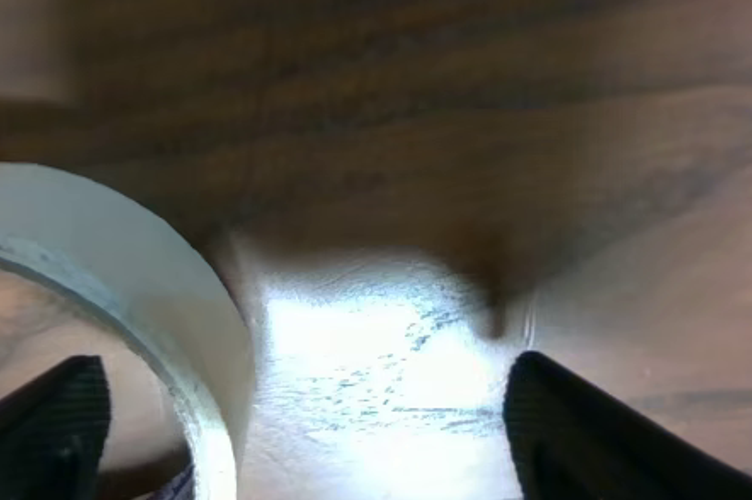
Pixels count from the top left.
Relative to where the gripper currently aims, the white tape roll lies 4 cm left and 4 cm up.
